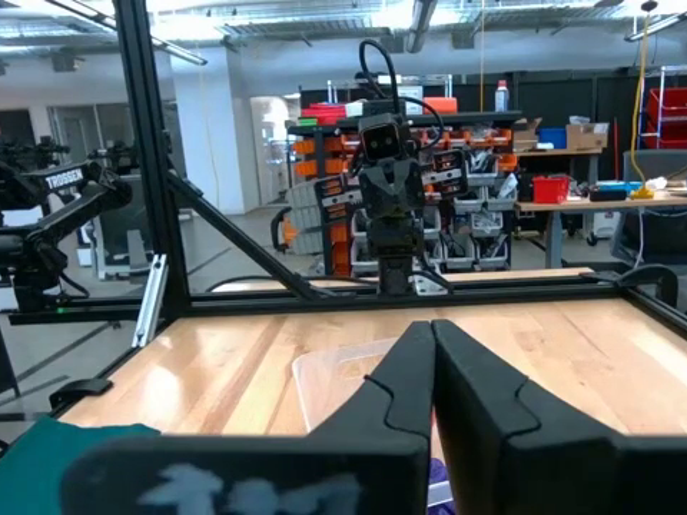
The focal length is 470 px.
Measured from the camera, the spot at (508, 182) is 207.6 centimetres away.
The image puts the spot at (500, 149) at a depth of 211.8 centimetres.
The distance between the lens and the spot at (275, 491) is 3.6 centimetres.
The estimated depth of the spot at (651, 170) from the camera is 243.6 centimetres.
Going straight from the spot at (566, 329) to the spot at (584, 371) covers 11.3 centimetres.
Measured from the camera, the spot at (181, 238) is 76.8 centimetres away.
